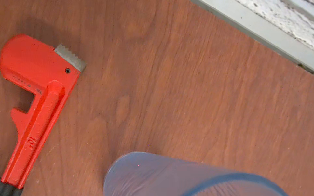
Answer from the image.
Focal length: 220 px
Distance of the red pipe wrench at x=39, y=106 relative to the spot at pixel x=139, y=90? Roughly is fine. Tell me briefly.
Estimated: 0.09 m.
Along the camera's depth axis, how much farther is the spot at pixel x=228, y=23 than the spot at pixel x=52, y=1? Roughly is fine. Tell me briefly.
Estimated 0.09 m.
Distance from camera to the red pipe wrench at x=39, y=106: does it exceed 0.2 m?
no
